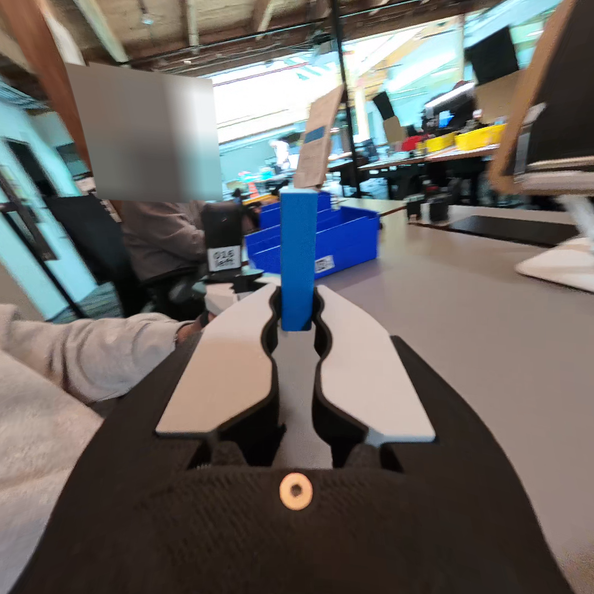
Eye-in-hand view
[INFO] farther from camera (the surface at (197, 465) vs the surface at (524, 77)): the surface at (524, 77)
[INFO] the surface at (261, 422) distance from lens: 7 cm
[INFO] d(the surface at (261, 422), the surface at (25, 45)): 224 cm
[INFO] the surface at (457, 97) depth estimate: 190 cm
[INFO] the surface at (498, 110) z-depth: 171 cm
